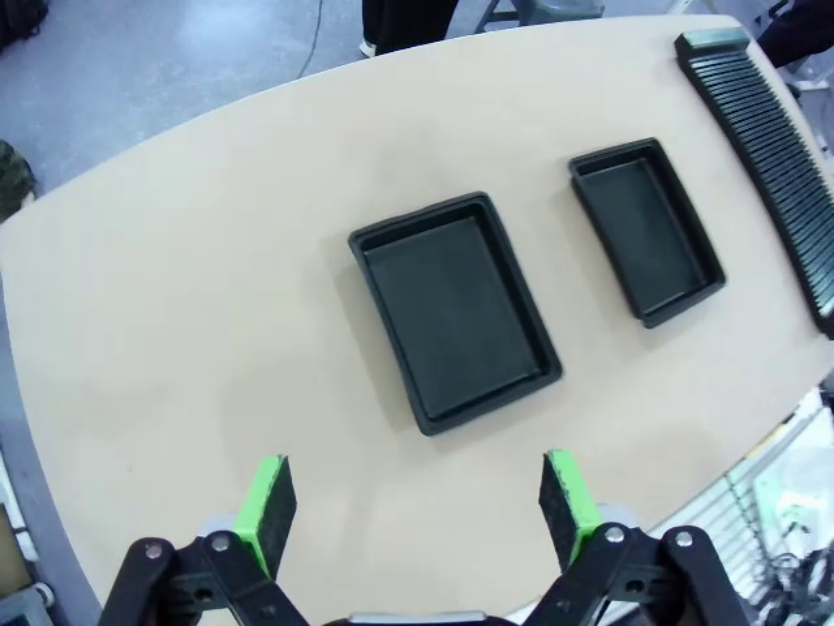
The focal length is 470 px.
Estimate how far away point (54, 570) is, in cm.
101.9
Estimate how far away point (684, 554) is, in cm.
8.8
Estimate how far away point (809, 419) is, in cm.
62.4
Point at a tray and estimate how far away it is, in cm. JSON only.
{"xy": [473, 348], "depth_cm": 43.1}
